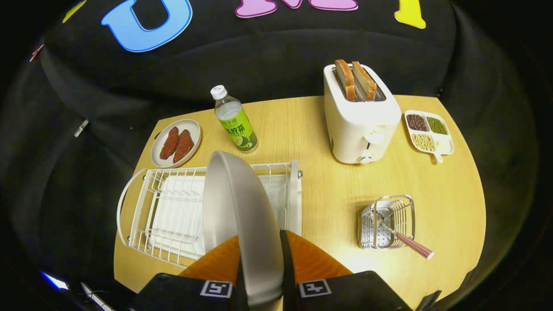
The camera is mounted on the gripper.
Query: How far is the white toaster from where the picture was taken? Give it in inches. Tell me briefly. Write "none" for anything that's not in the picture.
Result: Around 11.3 inches.
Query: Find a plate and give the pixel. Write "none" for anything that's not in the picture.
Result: <241, 220>
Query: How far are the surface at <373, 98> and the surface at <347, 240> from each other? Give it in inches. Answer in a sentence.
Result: It comes to 12.6 inches.
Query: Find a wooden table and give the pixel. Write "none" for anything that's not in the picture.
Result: <331, 198>
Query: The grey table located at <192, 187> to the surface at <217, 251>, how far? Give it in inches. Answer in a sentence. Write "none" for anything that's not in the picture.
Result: none
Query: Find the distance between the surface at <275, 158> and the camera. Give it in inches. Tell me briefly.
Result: 18.1 inches, roughly.
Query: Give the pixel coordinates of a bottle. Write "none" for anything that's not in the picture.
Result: <235, 119>
